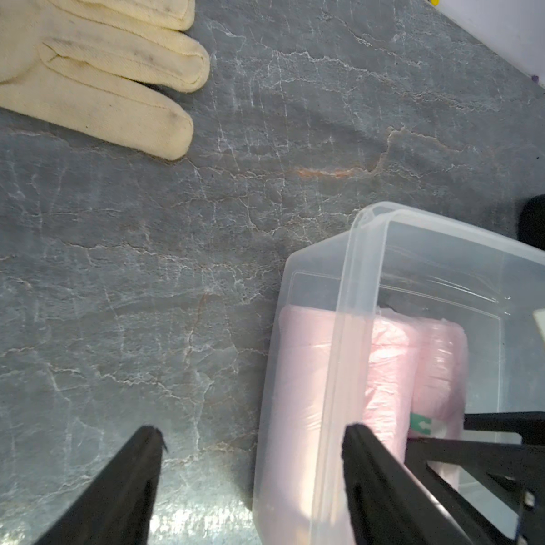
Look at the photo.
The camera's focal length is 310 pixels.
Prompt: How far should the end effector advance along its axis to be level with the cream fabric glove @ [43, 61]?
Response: Around 12 cm

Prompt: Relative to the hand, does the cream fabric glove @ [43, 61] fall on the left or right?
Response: Left

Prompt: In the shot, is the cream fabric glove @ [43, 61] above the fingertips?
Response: Yes

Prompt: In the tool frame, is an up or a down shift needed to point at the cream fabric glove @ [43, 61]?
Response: Up

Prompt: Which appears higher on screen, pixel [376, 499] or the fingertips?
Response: The fingertips

